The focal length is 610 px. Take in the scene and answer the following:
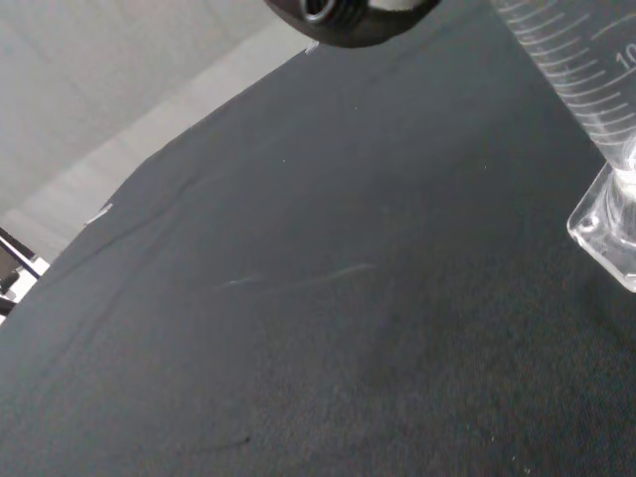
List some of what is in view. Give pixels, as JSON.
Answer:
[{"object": "cylinder", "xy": [596, 110]}]

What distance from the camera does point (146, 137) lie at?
2041 millimetres

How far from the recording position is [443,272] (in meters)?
0.208

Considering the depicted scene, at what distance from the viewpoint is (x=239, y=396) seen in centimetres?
22.9

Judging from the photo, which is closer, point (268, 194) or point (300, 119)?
point (268, 194)

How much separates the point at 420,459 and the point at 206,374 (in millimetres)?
131

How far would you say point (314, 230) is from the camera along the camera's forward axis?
12.09 inches

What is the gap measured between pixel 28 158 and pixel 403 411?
2287 millimetres

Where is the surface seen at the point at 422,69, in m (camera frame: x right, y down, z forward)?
(0.067, -0.112, 0.402)

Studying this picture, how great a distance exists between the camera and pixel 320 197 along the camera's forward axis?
1.108 ft

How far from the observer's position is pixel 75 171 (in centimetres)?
217.1

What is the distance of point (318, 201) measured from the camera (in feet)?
1.098

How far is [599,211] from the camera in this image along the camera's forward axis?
0.590ft

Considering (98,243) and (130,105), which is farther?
(130,105)

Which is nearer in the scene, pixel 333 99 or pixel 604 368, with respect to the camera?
pixel 604 368

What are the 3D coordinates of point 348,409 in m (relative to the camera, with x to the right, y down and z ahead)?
(0.008, 0.052, 0.184)

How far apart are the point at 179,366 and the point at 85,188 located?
6.871ft

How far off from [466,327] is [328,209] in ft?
0.487
